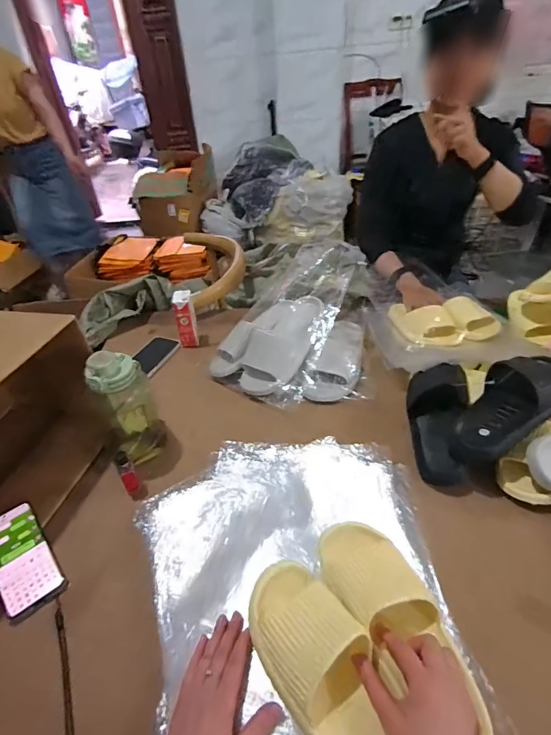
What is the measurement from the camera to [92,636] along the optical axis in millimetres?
594

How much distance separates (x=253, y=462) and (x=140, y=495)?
0.198 m

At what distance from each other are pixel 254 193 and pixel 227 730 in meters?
2.685

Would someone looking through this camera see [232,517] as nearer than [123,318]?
Yes

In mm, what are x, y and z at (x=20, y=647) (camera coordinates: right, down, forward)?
(-349, 382, 533)

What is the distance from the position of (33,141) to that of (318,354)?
231.5 centimetres

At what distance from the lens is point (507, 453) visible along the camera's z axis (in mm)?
658

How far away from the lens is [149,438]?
72.5 cm

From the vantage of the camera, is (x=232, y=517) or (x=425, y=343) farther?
(x=425, y=343)

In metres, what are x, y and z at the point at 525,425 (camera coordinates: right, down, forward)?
(0.396, 0.092, 0.643)

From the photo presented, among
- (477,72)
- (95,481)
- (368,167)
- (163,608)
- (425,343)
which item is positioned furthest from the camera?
(368,167)

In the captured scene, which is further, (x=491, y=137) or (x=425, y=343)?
(x=491, y=137)

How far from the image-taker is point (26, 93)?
78.61 inches

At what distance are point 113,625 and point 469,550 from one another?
0.579 meters

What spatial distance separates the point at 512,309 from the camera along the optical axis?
1022 millimetres

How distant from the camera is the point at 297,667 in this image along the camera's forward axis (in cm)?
41.5

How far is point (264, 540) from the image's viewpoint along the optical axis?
56.7 centimetres

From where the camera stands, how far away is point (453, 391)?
701 millimetres

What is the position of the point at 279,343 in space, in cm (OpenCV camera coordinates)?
(0.8, -5.1, 87.2)

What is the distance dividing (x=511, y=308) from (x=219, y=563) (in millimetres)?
930

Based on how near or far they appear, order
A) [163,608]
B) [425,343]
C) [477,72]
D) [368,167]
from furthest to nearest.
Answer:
[368,167]
[477,72]
[425,343]
[163,608]

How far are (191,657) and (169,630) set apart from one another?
0.042 metres

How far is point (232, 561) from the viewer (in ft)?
1.809
